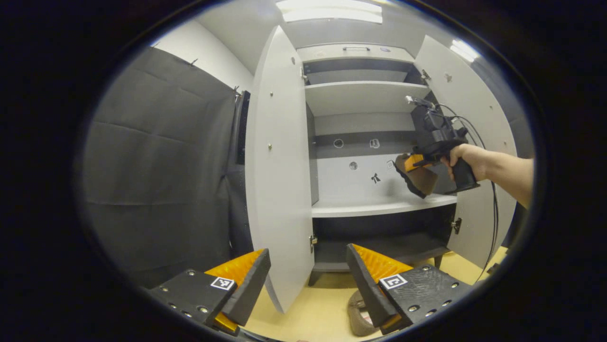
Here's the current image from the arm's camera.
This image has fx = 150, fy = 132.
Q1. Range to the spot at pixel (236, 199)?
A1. 82.7 cm

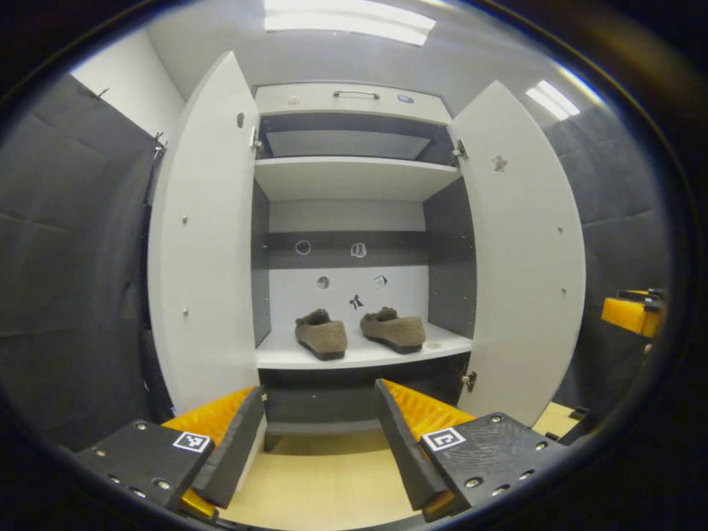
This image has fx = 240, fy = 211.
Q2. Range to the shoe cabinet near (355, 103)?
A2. 47.3 cm

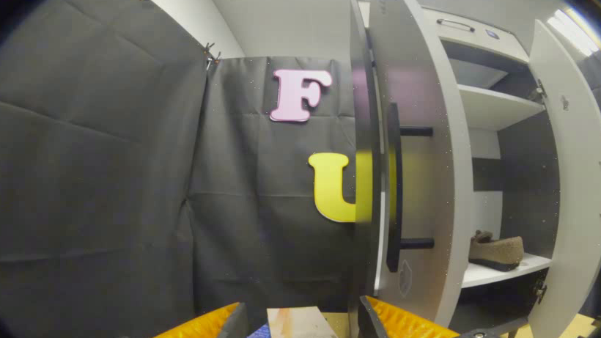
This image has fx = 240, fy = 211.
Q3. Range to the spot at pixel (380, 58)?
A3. 38.7 cm

